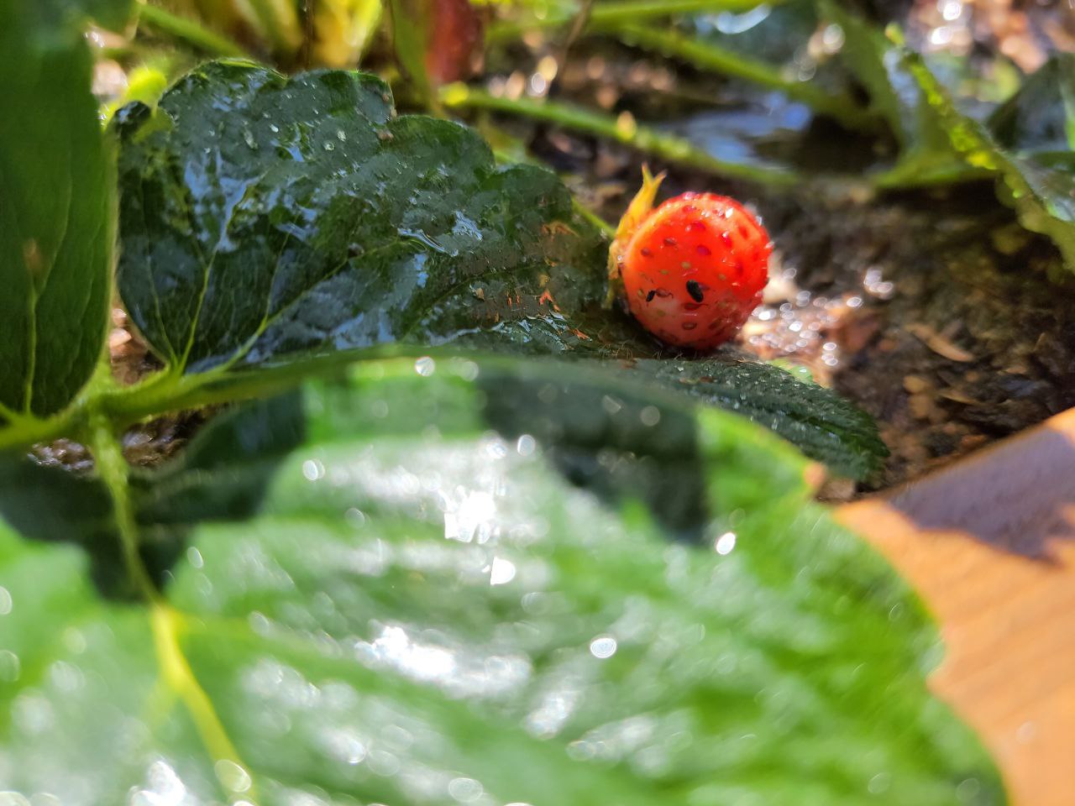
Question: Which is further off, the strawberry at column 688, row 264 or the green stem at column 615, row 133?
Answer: the green stem

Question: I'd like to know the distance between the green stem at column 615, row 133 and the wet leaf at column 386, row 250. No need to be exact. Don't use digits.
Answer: seven centimetres

